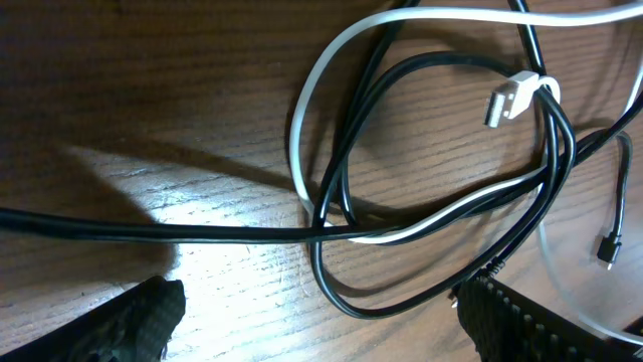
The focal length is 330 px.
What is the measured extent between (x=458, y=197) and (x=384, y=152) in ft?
0.175

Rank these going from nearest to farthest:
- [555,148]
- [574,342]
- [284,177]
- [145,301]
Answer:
[574,342]
[145,301]
[284,177]
[555,148]

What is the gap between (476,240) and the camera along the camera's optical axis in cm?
17.3

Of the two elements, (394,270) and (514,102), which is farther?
(394,270)

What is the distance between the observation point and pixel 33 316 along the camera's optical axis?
0.089 m

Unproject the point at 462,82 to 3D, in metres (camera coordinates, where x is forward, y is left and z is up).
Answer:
(0.127, -0.054, 0.038)

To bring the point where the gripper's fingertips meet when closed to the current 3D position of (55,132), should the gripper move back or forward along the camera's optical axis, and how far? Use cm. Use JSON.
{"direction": "back", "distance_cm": 1.9}

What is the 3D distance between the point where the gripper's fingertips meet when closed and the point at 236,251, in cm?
3.4

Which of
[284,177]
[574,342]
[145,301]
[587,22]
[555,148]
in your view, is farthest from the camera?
[555,148]

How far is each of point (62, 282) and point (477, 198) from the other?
0.523 ft

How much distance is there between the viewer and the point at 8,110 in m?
0.071

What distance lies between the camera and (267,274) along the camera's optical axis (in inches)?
4.72

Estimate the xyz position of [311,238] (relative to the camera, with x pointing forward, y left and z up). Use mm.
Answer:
(113, 4, -20)

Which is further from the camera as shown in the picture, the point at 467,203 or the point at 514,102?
the point at 467,203

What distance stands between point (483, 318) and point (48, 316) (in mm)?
124

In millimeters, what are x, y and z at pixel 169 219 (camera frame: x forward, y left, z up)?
(96, 46, -11)

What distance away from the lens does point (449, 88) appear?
0.410 feet

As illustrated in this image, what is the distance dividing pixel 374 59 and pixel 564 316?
29.9 cm

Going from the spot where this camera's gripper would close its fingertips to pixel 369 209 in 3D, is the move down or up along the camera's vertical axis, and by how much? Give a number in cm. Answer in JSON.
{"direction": "up", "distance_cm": 2.3}

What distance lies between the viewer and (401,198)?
0.445 feet

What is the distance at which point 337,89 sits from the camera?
104 millimetres

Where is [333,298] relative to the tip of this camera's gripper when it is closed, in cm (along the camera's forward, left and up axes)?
(3.8, -0.5, -1.4)

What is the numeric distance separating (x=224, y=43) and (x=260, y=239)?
5.9cm

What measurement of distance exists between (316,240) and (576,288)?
0.868 ft

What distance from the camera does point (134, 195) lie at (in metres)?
0.089

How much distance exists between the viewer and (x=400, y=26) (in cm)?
10.5

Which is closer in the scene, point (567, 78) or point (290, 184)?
point (290, 184)
